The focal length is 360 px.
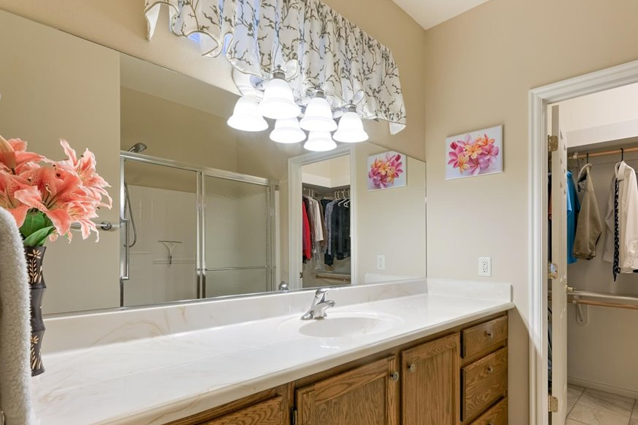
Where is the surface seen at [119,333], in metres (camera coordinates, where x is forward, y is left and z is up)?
(1.13, 0.61, -0.37)

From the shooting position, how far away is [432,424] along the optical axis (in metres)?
1.31

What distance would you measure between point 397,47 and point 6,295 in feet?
7.31

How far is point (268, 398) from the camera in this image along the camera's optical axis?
0.85 metres

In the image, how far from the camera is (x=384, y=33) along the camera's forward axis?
2.14 m

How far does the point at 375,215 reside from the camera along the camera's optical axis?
2.13 m

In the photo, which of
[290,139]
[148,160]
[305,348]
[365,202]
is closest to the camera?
[305,348]

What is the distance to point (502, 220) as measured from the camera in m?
1.92

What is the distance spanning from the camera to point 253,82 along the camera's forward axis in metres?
1.56

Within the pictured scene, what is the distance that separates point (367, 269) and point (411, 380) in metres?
0.86

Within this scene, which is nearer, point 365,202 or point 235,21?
point 235,21

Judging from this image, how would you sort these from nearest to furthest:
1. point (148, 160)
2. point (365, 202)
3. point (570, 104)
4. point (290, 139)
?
point (148, 160), point (290, 139), point (365, 202), point (570, 104)

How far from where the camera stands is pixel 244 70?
1.45 metres

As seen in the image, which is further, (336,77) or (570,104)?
(570,104)

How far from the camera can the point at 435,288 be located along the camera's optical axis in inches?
86.0

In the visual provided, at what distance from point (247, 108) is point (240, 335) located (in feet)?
2.92

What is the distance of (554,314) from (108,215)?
205 centimetres

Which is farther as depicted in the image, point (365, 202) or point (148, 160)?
point (365, 202)

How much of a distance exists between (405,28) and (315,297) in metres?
1.75

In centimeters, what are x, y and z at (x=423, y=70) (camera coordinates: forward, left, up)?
(241, -69, 91)

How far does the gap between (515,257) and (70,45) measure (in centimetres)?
204

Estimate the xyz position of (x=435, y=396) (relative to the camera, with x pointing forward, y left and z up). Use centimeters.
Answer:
(133, -45, -71)

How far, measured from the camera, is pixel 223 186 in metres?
1.50
